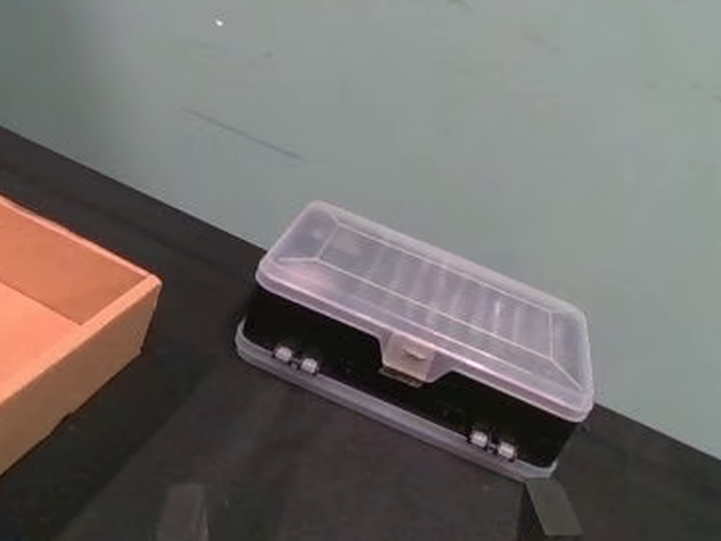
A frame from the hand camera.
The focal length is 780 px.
1. depth check: the plastic case seen at (426, 339) beyond the surface at (575, 173)? Return a boolean.
false
2. depth check: the surface at (171, 375) beyond the surface at (620, 316)? Return a boolean.
false
3. depth check: the surface at (169, 133) beyond the surface at (317, 280)? Return a boolean.
true
4. I'd like the distance from the camera to the surface at (428, 337). [centimeters]
about 33.8 centimeters
5. How far apart are the surface at (317, 280) and the plastic case seen at (426, 339) in real space, point to point? [centimeters]
about 5.4 centimeters
6. the camera and the surface at (492, 423) less than 20 centimeters apart? Return a boolean.
false
